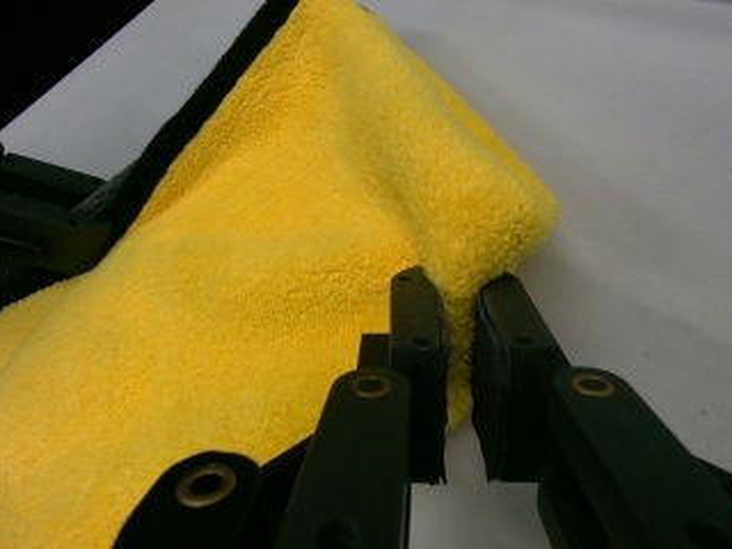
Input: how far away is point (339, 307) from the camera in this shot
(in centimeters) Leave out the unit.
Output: 11.9
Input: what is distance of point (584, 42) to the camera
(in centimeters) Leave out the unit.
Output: 15.6
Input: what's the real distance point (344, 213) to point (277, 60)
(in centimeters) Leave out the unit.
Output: 6.8
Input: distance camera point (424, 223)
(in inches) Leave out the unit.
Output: 4.1
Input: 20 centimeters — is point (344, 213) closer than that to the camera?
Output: Yes.
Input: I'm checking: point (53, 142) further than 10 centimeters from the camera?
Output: Yes.
